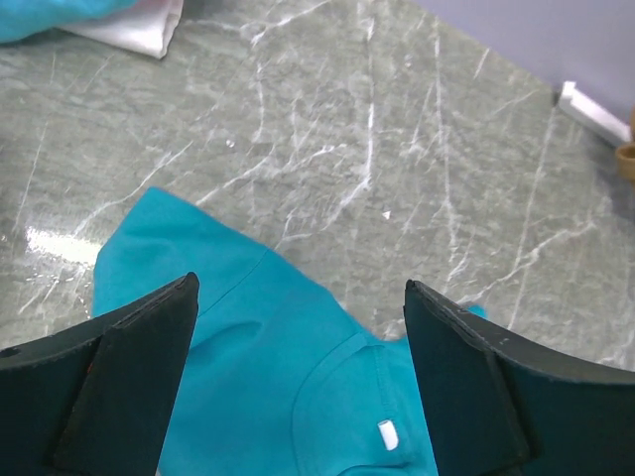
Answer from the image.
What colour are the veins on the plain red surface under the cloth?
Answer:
The surface is grey, with whitish veins.
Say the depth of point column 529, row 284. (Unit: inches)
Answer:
19.3 inches.
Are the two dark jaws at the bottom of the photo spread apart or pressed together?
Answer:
The two jaws are spread apart.
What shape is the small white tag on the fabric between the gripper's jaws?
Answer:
Roughly rectangular
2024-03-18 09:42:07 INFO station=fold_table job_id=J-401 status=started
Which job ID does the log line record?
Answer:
The log line records job ID J-401.
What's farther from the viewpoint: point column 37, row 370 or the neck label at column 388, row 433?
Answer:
The neck label at column 388, row 433.
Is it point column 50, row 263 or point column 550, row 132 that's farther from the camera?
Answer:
Point column 550, row 132.
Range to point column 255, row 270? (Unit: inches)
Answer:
12.9 inches.
